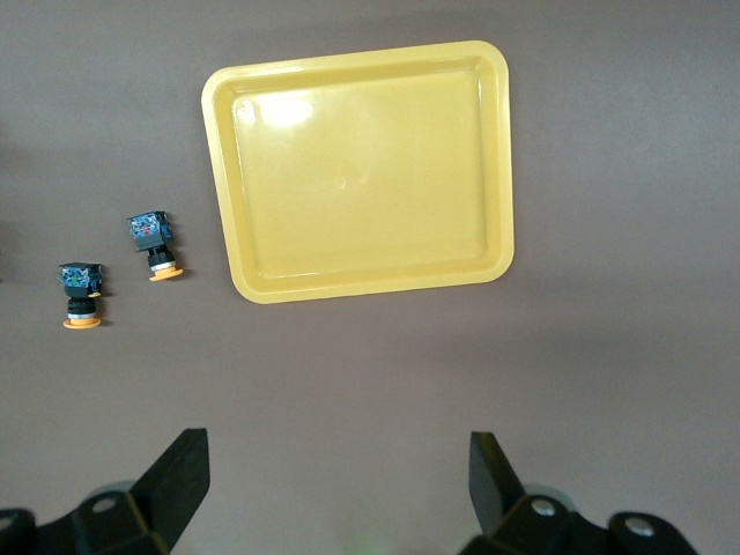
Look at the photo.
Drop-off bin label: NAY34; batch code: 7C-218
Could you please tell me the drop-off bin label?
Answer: The drop-off bin label is NAY34.
Determine if the end effector, advanced 30 inches along its pointing direction, would still be short of the yellow tray at (359, 174). Write 1 for yes and 0 for no.
Answer: 0
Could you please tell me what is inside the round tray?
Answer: The tray is actually rectangular with rounded corners, and it is empty.
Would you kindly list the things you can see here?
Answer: A yellow tray, two small blue, black and orange objects, and black gripper fingers
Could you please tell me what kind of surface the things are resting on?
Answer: A plain grey surface
